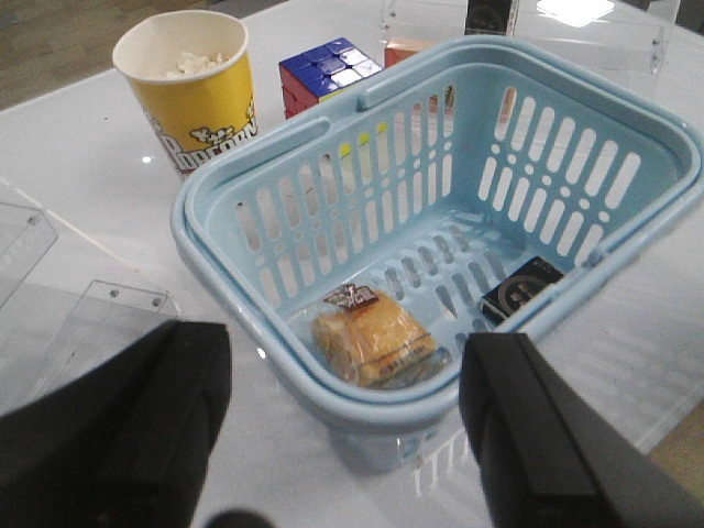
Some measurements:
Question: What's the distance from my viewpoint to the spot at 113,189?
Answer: around 626mm

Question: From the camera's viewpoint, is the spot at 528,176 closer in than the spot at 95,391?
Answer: no

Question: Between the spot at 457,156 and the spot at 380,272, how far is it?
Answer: around 133mm

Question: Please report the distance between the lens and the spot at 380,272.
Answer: around 519mm

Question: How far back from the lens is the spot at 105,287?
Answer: around 535mm

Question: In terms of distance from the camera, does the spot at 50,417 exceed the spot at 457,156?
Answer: no

